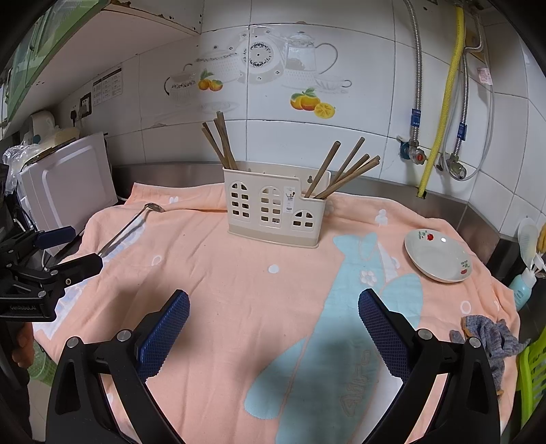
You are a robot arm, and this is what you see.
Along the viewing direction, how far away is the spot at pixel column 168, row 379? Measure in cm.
Its depth is about 18.6 centimetres.
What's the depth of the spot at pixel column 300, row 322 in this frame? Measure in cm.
That's 27.4 centimetres.
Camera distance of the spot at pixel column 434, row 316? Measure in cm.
About 25.7 centimetres from the camera.
